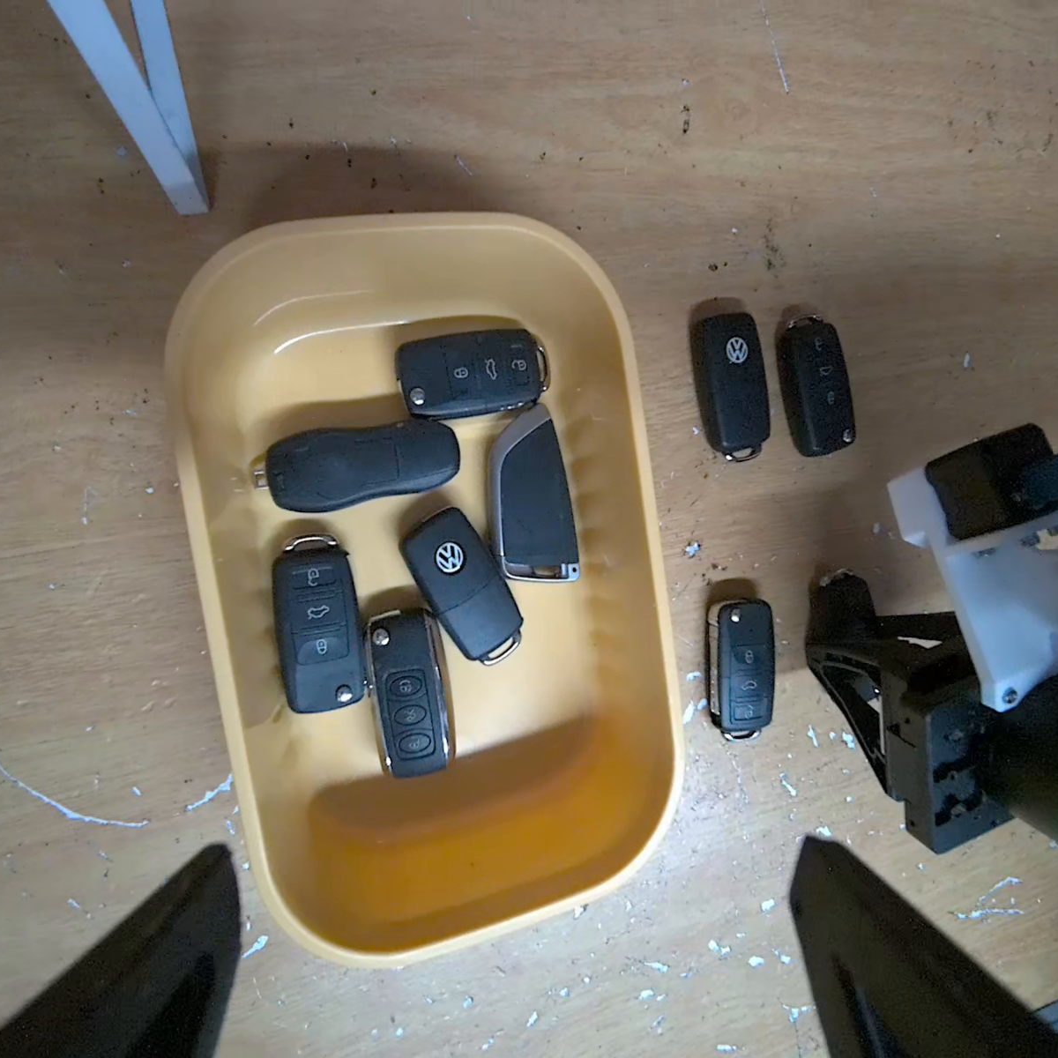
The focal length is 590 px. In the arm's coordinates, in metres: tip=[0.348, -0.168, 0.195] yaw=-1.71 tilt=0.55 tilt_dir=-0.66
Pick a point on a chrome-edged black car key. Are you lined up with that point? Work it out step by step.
Chrome-edged black car key: pixel (414, 725)
Going straight down, the gripper lands at: (398, 661)
Gap right in the image ≈ 0.007 m
Gap up in the image ≈ -0.026 m
Image right, in the arm's axes = (cos(yaw), sin(yaw)) = (cos(-1.71), sin(-1.71)) = (-0.139, -0.990)
Image up, in the arm's axes = (-sin(yaw), cos(yaw)) = (0.990, -0.139)
Move = gap right × image right + gap up × image up = 0.007 × (-0.139, -0.990) + (-0.026) × (0.990, -0.139) = (-0.027, -0.003) m
New position = tip + move = (0.348, -0.168) + (-0.027, -0.003) = (0.321, -0.171) m
Length of the move = √((-0.027)² + (-0.003)²) = 0.027 m
Lined up (within 0.02 m)? 0.027 ≥ 0.02, so no
